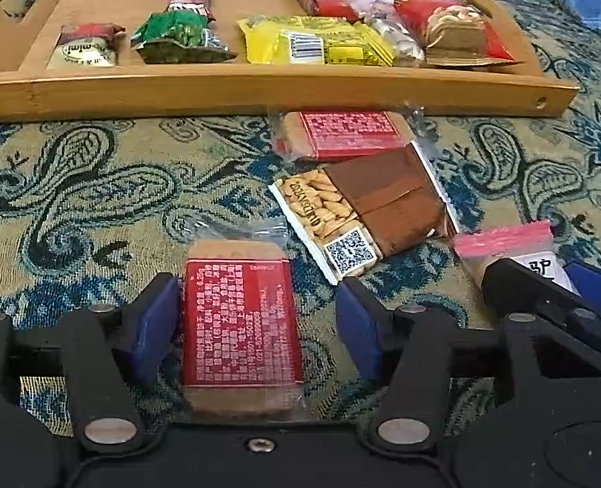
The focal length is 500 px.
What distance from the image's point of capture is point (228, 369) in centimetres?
13.1

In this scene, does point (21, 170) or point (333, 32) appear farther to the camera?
point (333, 32)

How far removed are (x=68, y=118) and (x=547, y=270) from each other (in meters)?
0.225

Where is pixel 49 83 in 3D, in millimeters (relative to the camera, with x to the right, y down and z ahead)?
(-116, -72, 201)

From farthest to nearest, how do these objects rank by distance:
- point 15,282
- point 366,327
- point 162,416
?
point 15,282 → point 162,416 → point 366,327

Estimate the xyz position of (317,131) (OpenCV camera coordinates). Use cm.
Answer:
(0.8, -5.3, 23.2)

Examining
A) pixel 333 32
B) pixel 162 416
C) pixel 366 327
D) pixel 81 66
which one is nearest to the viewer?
pixel 366 327

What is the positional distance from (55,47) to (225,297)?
18.7cm

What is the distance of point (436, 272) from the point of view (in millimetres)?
193

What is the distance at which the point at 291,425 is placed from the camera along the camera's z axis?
69 mm

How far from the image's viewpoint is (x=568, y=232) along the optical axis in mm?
222

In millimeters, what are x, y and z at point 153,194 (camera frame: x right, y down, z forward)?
(-60, -19, 196)

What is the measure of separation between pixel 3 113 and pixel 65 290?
0.364 ft

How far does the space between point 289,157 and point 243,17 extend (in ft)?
0.499

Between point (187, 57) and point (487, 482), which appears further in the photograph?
point (187, 57)

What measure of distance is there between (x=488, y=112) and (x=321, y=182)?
13.7cm

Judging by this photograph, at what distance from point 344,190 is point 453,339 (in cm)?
11.4

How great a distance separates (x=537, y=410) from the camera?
0.066 metres

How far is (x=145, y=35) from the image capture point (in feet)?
0.778

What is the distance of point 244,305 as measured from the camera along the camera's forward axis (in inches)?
5.67

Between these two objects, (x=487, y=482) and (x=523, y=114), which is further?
(x=523, y=114)

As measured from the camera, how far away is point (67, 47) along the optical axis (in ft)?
0.768

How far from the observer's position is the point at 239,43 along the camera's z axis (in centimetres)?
28.6
